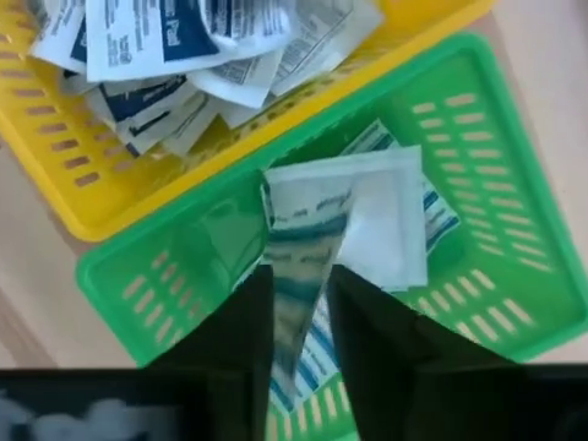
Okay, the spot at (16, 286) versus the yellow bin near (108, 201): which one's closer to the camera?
The yellow bin near (108, 201)
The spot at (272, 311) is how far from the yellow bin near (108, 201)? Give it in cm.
8.8cm
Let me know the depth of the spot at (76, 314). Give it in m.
0.197m
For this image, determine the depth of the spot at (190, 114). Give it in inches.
6.3in
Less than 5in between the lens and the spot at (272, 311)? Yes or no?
Yes
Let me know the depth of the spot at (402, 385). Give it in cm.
6.9cm
